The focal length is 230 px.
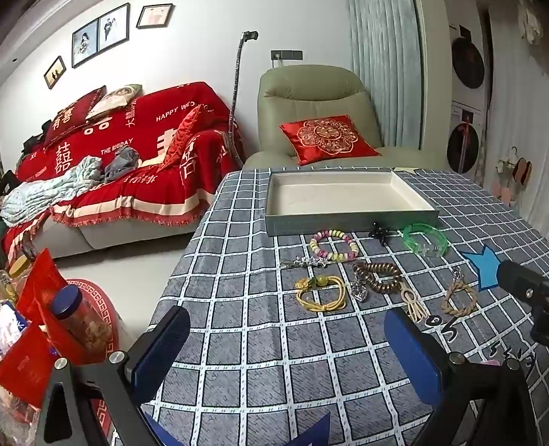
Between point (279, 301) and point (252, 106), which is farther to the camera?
point (252, 106)

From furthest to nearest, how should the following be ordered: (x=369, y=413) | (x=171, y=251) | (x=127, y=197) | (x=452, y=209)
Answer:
(x=171, y=251), (x=127, y=197), (x=452, y=209), (x=369, y=413)

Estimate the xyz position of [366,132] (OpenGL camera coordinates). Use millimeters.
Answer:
(580, 593, -1337)

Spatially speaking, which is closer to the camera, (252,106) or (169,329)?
(169,329)

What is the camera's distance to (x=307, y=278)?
0.255 meters

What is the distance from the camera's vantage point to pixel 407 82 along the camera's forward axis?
1035 millimetres

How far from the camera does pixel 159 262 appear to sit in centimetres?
123.2

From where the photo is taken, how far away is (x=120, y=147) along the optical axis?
136.1 centimetres

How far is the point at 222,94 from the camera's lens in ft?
5.333

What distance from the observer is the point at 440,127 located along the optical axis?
1.152m

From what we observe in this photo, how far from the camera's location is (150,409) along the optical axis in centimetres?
13.3

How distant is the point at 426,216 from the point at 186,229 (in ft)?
3.533

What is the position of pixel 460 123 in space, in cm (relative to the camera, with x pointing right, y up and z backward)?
(157.6, 91.4, -138.6)

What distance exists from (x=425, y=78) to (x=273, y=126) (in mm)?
1019

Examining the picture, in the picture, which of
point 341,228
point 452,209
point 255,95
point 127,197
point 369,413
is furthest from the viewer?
point 255,95

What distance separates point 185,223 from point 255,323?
36.65 inches

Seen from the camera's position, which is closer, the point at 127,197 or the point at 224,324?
the point at 224,324

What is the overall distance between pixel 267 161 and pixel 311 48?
1390mm

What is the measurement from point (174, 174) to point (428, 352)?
3.765 feet

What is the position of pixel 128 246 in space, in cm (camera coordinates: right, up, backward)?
(-103.2, -14.3, -139.4)

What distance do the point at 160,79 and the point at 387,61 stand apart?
1713 millimetres

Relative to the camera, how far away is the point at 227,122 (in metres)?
1.515

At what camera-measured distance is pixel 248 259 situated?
313 millimetres
